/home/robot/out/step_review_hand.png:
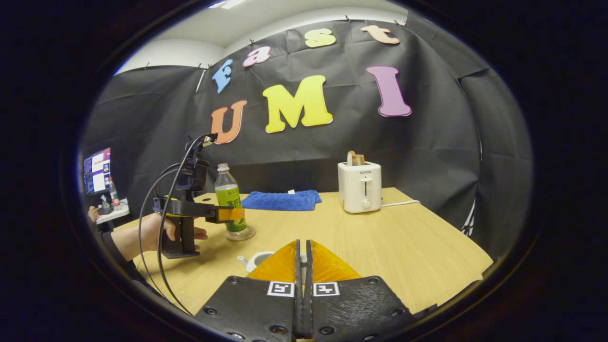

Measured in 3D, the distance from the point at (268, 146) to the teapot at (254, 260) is 66.3 cm.
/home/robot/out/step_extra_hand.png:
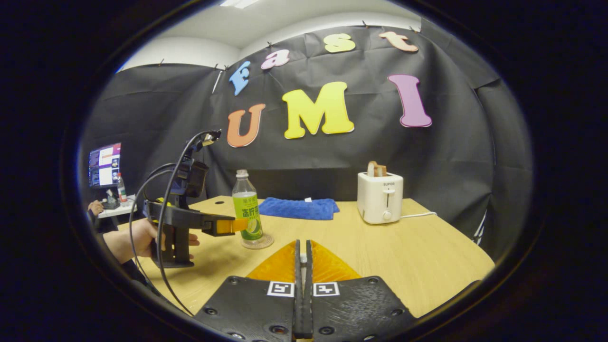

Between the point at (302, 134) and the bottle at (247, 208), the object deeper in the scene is the point at (302, 134).
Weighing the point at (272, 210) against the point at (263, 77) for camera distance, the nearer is the point at (272, 210).
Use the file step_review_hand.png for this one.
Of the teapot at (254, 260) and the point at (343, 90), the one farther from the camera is the point at (343, 90).
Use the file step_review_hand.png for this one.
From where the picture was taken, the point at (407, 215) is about 35.4 cm away.
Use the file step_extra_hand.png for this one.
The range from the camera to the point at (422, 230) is 30.2 cm.
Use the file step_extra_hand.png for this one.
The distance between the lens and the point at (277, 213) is 55.2 cm.
